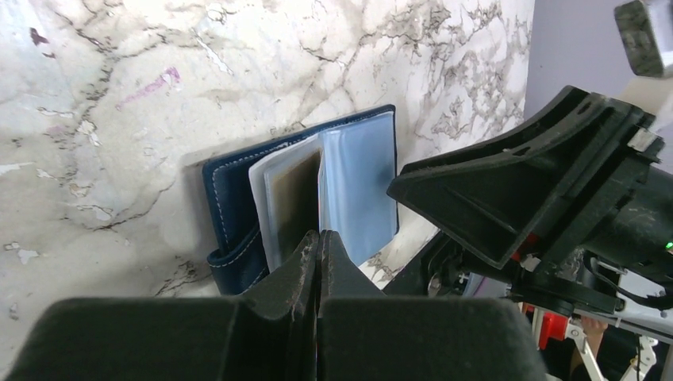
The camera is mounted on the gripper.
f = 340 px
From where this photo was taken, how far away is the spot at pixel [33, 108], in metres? 0.102 metres
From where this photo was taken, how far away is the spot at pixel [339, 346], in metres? 0.031 metres
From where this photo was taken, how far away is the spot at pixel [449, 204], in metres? 0.206 metres
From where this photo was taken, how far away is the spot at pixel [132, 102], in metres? 0.122 metres
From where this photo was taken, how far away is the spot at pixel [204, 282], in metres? 0.158 metres
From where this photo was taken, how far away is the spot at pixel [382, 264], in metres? 0.285 metres
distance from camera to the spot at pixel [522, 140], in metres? 0.211 metres
